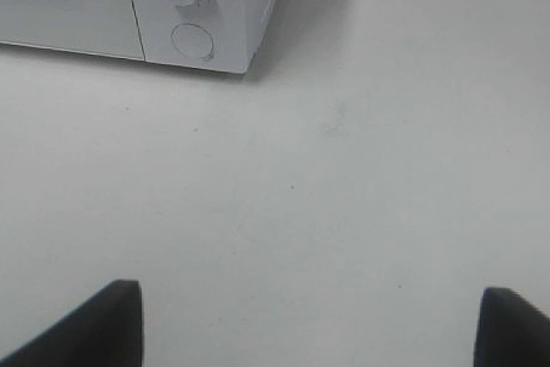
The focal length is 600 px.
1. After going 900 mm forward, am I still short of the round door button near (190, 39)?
No
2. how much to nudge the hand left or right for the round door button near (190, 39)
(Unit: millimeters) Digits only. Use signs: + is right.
-97
